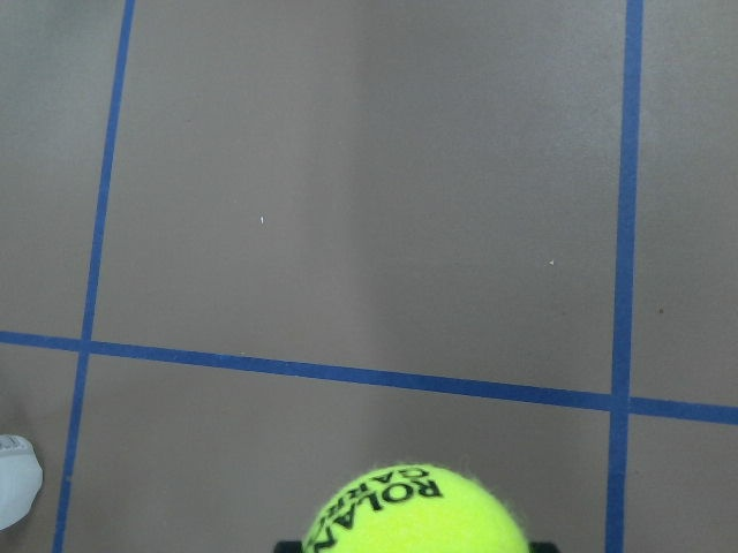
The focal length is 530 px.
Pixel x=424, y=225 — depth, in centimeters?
36.3cm

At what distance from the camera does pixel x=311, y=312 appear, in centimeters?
37.8cm

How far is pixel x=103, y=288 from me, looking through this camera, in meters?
0.430m

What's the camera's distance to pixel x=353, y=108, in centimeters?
38.8cm

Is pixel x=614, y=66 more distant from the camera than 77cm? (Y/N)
N

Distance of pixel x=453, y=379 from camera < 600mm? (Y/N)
Y

